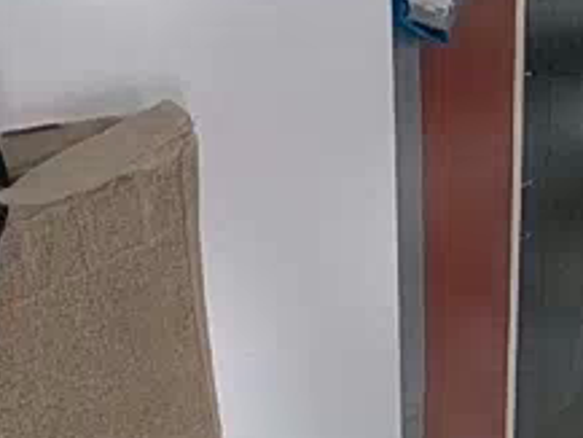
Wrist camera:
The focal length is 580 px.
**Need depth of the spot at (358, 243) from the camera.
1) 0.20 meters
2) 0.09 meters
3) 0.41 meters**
3)

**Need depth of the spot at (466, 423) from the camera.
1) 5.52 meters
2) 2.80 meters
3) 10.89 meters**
2)

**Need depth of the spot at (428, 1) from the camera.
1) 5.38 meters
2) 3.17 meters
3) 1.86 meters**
3)

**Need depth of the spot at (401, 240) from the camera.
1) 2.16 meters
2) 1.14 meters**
1)

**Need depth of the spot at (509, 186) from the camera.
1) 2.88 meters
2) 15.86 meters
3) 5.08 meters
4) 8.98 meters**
1)

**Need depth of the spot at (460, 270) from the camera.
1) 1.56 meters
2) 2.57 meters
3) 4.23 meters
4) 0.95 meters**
2)

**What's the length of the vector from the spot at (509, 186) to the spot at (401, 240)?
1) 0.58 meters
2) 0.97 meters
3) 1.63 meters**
2)

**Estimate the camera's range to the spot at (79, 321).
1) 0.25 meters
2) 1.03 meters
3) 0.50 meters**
1)

